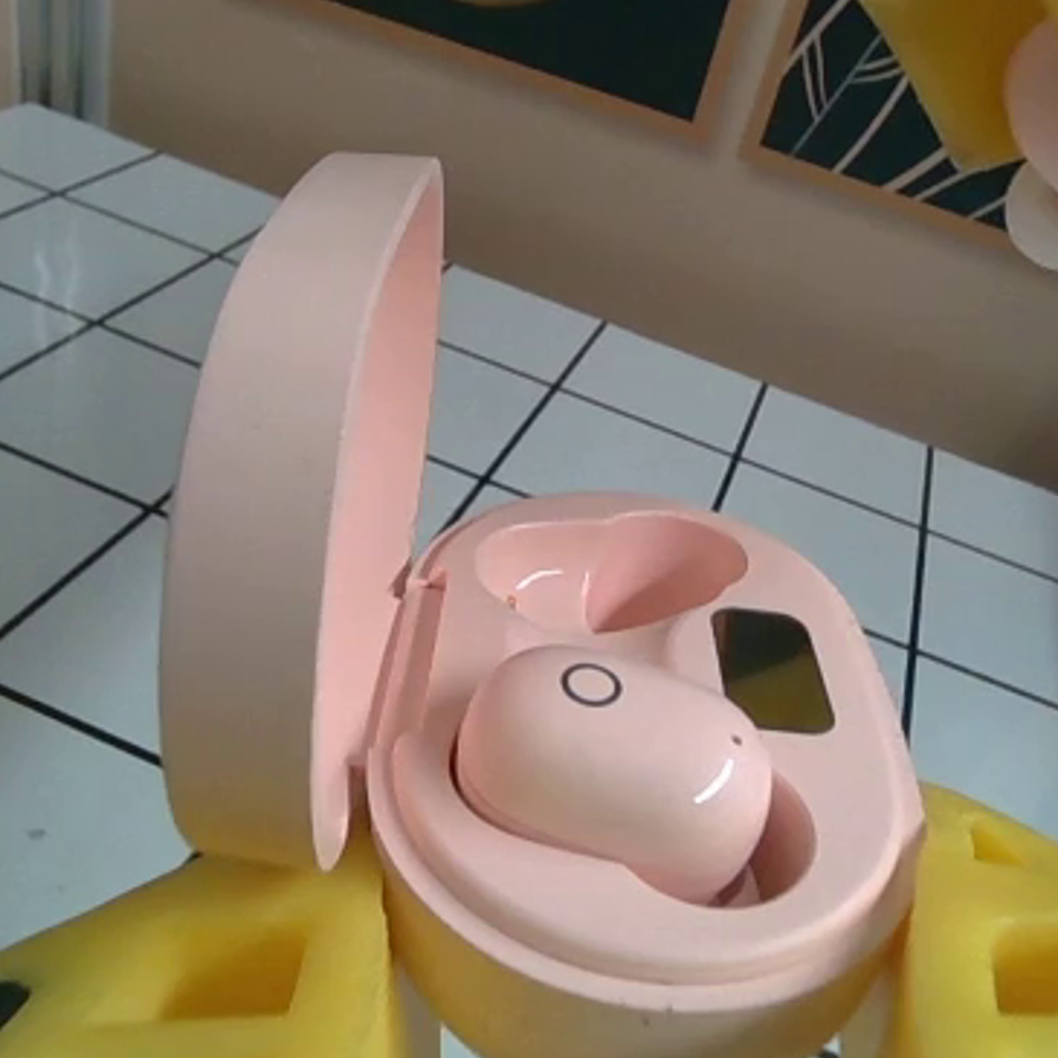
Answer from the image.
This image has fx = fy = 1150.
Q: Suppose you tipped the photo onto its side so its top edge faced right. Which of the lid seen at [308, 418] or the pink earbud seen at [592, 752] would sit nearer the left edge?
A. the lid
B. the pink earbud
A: B.
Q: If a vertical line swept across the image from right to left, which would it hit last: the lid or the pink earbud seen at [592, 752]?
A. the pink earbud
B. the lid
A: B.
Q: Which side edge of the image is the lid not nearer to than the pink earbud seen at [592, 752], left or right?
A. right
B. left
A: A.
